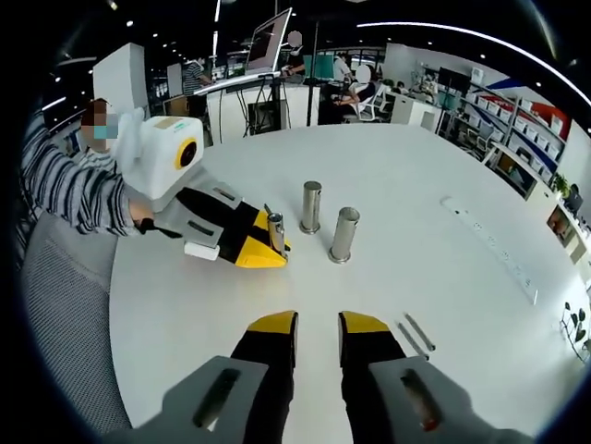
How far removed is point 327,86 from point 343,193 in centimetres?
265.9

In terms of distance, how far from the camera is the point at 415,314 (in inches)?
6.69

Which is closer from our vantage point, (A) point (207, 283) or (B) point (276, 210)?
(A) point (207, 283)

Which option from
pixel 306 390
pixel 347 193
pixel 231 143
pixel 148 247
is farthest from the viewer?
pixel 231 143

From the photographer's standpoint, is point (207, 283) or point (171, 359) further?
point (207, 283)

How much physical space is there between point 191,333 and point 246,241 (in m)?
0.111

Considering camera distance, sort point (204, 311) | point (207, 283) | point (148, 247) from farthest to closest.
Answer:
point (148, 247) > point (207, 283) > point (204, 311)

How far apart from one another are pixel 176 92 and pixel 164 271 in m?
4.797

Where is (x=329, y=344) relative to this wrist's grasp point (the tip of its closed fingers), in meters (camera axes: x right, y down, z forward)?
(0.015, 0.044, 0.027)

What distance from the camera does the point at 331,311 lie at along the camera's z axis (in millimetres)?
176

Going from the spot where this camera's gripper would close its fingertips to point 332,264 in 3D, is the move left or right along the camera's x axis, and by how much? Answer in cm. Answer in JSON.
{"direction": "right", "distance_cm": 2.4}

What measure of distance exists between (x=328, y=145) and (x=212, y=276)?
1.293 ft

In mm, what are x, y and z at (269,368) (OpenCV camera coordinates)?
(-14, 53, 58)

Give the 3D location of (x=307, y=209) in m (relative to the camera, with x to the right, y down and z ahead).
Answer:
(-0.001, -0.019, 0.225)

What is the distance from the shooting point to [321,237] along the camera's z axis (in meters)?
0.244

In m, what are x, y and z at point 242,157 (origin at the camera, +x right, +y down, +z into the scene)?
(-0.143, -0.151, 0.395)

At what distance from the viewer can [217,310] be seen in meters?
0.168

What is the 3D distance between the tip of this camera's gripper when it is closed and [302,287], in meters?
0.069

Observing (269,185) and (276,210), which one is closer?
(276,210)

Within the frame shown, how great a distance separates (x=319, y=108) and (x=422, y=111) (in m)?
2.007

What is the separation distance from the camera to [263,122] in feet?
7.560

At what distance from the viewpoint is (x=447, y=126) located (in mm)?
3437

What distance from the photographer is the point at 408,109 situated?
2500mm

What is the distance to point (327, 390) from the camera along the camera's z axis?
121 millimetres

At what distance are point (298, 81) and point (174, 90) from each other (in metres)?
3.144

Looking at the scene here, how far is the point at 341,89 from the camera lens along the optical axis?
209.2 centimetres

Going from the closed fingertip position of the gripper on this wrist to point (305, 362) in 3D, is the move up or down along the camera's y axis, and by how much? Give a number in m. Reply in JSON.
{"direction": "down", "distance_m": 0.055}
